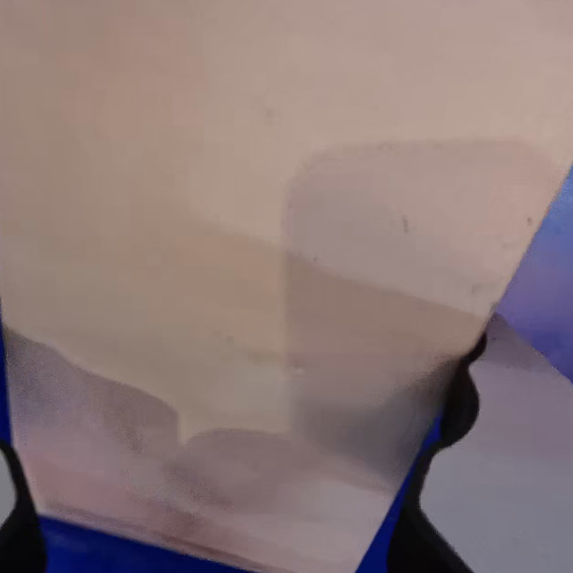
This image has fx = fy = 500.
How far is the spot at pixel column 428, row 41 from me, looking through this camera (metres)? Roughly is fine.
0.08 metres.

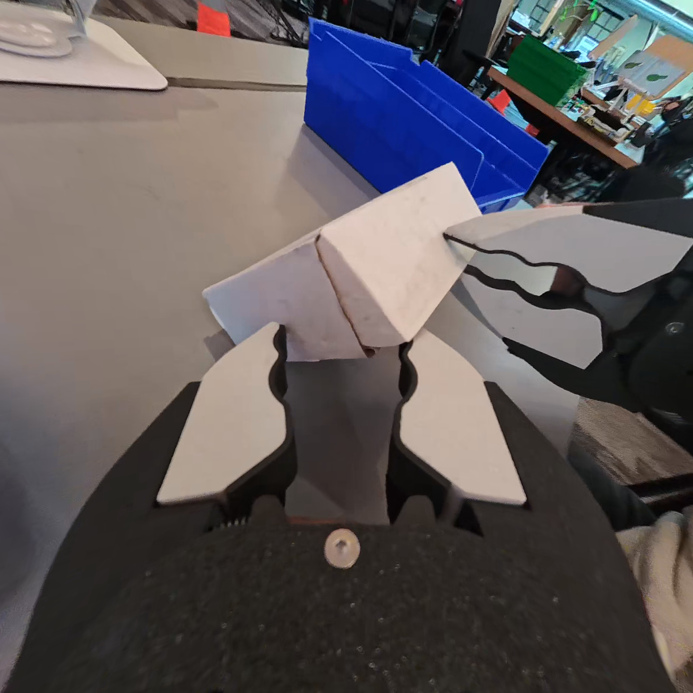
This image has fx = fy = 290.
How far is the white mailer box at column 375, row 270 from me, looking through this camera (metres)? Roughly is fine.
0.11 metres.

